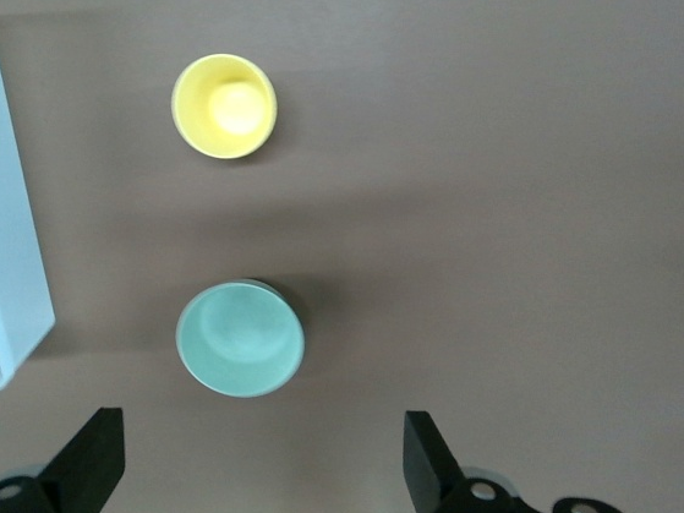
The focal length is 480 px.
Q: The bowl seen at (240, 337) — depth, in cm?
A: ~47.8 centimetres
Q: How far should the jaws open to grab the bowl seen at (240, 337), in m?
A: ~0.115 metres
